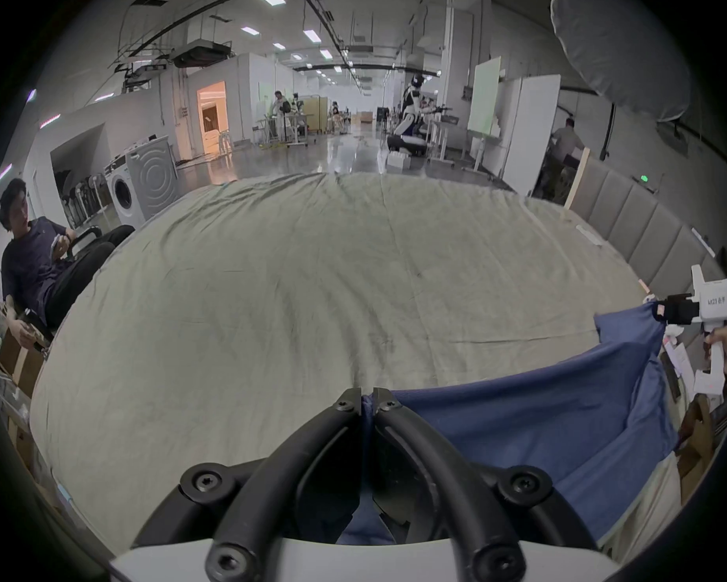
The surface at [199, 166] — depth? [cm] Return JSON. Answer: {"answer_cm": 384.4}
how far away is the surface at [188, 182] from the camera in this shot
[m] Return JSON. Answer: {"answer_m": 2.944}
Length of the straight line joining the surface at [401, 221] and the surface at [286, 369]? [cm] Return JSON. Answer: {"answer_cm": 40.6}
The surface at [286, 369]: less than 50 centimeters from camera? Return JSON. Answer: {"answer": true}
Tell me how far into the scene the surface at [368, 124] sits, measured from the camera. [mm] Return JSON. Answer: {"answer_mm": 5390}
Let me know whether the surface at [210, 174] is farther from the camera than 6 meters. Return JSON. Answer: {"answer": false}
